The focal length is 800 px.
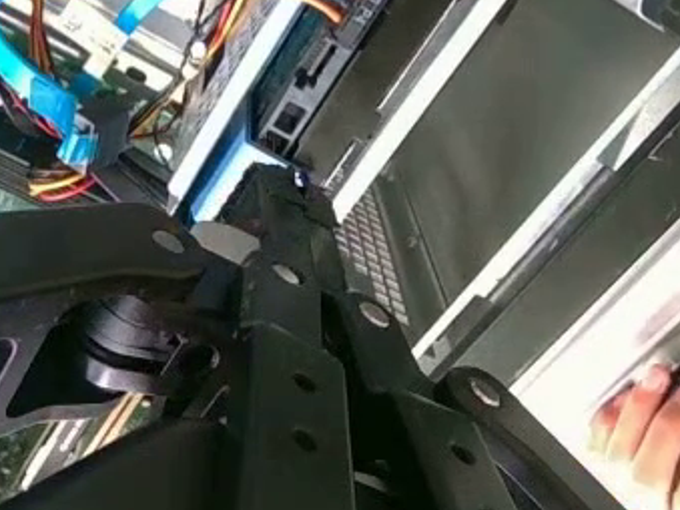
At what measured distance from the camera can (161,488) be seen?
0.07 meters

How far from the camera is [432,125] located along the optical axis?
34.6cm

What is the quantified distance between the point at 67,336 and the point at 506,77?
0.23m

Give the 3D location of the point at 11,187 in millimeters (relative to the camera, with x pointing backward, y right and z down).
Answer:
(-341, -147, -30)

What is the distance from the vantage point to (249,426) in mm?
79

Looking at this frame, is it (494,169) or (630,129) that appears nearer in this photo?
(630,129)

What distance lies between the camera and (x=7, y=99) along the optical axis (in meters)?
0.27

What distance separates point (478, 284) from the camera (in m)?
0.21

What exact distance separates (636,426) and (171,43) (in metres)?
0.31

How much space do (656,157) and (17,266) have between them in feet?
0.50

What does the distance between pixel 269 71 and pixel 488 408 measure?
0.12m

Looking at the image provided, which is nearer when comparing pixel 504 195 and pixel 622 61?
pixel 622 61

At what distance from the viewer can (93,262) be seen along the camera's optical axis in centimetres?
9.7

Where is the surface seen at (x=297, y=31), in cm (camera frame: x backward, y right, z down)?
(-19.9, -1.1, -5.6)

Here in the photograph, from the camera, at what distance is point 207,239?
126 mm

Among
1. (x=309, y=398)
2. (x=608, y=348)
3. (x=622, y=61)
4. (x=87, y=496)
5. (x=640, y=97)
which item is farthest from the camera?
(x=608, y=348)

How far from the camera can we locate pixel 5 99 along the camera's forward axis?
27.1 cm

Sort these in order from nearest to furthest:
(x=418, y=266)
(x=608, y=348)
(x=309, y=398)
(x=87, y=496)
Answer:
1. (x=87, y=496)
2. (x=309, y=398)
3. (x=418, y=266)
4. (x=608, y=348)

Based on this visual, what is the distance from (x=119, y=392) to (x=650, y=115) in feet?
0.47

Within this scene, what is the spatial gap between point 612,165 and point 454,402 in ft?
0.34

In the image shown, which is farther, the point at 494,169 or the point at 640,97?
the point at 494,169

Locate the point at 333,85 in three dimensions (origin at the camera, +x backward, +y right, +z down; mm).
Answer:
(-197, -2, -42)

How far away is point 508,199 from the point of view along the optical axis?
0.872 ft
